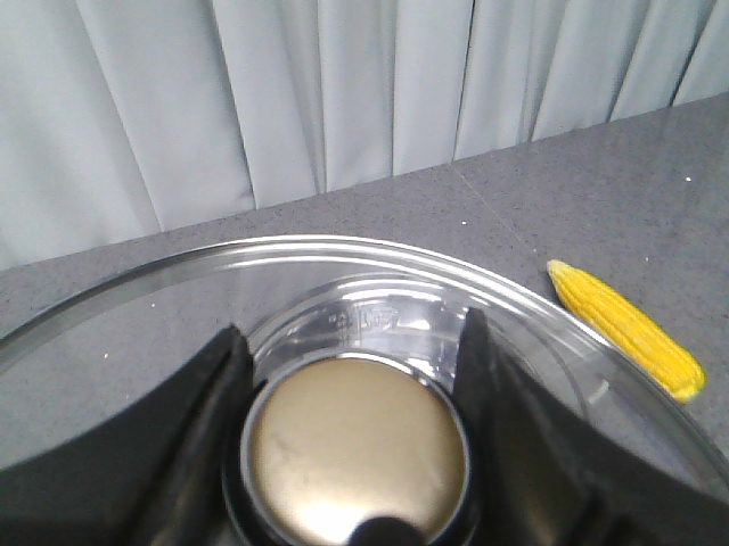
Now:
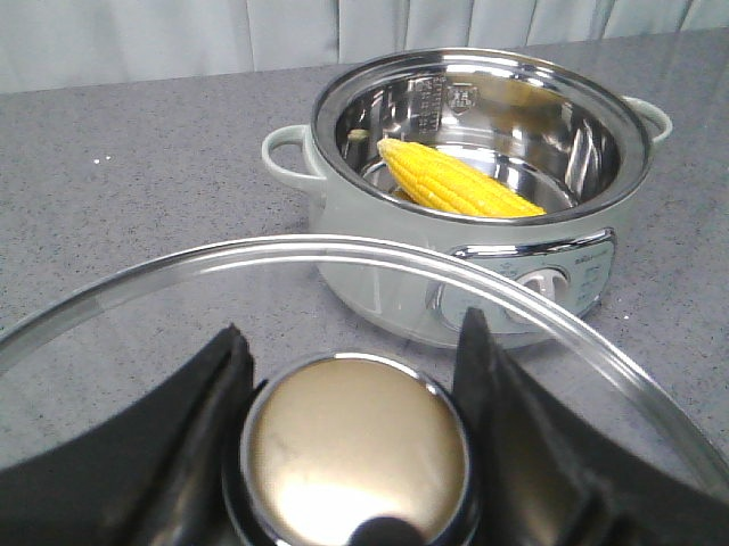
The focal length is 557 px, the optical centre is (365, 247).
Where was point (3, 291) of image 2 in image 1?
out of view
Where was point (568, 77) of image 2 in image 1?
hidden
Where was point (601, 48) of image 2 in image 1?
[532, 154]
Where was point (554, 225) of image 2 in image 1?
out of view
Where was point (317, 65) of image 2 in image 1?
[232, 214]
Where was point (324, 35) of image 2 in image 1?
[235, 186]
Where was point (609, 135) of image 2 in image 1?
hidden
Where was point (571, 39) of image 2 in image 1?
[500, 146]
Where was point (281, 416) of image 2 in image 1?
moved
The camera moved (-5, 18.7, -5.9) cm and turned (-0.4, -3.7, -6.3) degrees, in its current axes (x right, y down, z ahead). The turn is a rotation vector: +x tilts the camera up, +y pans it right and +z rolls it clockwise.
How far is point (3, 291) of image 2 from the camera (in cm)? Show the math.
In image 1: out of view, so can't triangulate
Depth by eye ≈ 44.9 cm
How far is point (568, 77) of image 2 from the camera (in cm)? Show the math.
In image 1: hidden, so can't triangulate
Depth by eye ≈ 44.9 cm
